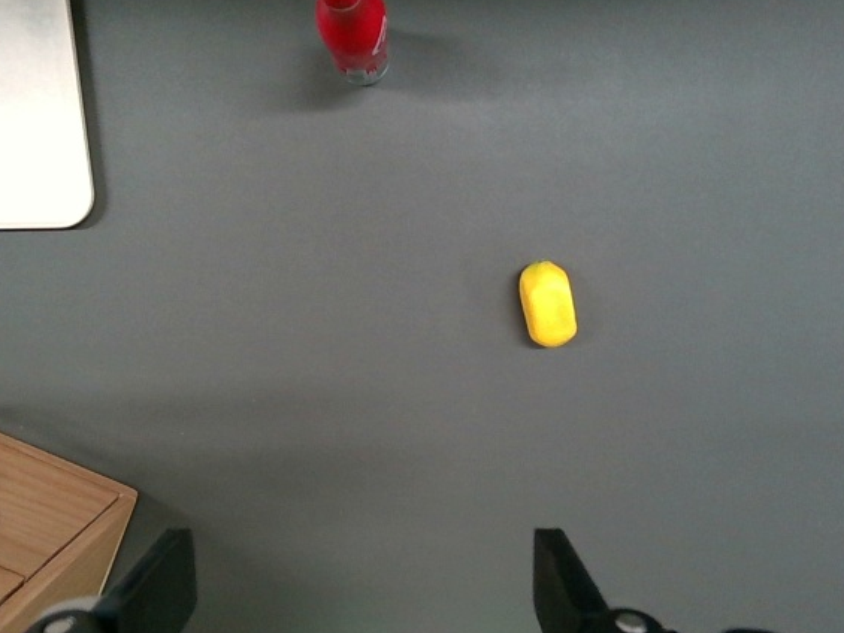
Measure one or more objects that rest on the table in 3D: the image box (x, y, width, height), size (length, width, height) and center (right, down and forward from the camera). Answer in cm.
- yellow oblong object: [520, 261, 58, 87]; [8.0, 4.5, 3.6]; [11.8, -1.3, 55.8] cm

